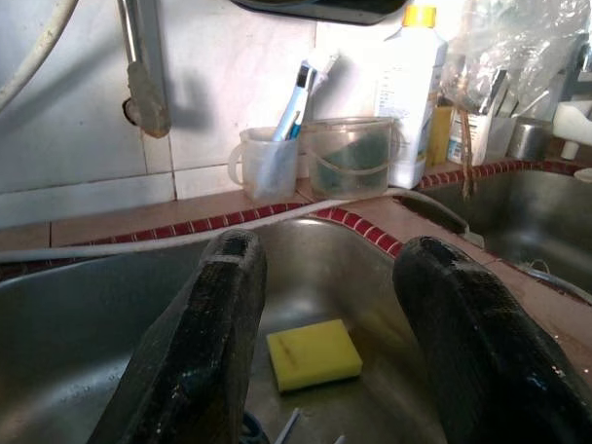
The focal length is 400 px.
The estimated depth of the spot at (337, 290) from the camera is 489 mm.
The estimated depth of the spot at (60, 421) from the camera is 378 mm.
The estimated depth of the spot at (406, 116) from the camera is 509 mm.
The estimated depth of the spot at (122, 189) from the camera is 450 mm.
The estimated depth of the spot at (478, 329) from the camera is 66 mm.
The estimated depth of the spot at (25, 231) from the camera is 403 mm.
